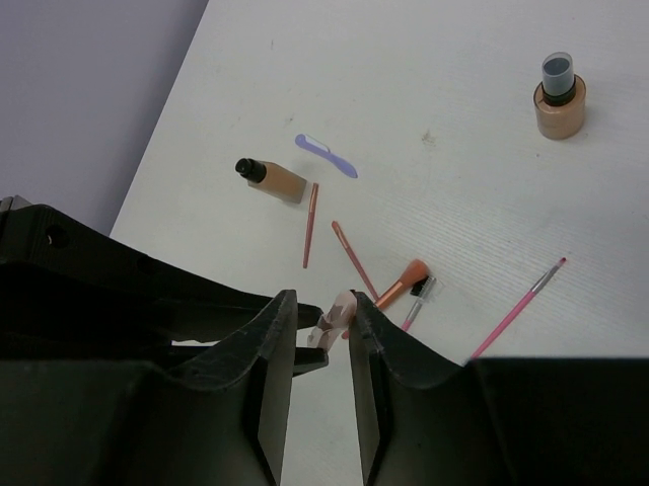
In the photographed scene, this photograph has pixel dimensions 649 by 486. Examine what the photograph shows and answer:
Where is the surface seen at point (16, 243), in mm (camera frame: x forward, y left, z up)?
(122, 94, -1)

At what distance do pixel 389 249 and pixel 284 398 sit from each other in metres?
0.318

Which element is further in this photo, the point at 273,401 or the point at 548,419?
the point at 273,401

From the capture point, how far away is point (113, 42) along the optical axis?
0.628m

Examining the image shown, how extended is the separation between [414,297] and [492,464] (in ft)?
1.238

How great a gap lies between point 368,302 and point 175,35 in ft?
2.422

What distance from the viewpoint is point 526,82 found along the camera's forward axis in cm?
37.6

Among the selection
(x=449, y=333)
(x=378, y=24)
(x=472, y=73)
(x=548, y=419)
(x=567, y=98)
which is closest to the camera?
(x=548, y=419)

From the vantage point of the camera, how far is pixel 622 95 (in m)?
0.333

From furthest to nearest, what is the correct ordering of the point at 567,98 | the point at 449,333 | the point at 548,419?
the point at 449,333 → the point at 567,98 → the point at 548,419

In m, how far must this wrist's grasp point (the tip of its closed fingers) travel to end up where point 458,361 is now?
0.265

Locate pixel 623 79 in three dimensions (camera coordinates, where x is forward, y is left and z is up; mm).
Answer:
(335, -256, 138)

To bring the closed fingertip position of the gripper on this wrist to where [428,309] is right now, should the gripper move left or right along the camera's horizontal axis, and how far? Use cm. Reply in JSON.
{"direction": "right", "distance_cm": 10.4}

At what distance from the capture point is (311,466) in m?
0.423

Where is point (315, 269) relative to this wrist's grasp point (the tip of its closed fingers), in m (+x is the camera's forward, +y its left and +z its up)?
(0.314, 0.006, -0.012)

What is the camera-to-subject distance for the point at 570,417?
0.030 m

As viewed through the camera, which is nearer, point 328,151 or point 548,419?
point 548,419

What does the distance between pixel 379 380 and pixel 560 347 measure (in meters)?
0.322

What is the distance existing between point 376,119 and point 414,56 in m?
0.081

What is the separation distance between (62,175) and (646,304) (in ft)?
2.543

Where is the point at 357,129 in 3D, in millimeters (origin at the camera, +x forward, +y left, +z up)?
(467, -43, 131)

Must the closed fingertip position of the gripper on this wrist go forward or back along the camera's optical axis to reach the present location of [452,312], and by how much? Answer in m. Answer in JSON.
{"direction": "forward", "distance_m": 0.226}

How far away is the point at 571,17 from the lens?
0.365 meters

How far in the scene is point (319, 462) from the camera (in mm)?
418

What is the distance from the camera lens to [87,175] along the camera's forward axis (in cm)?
68.1

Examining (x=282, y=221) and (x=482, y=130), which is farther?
(x=282, y=221)

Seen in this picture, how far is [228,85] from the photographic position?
0.602 meters
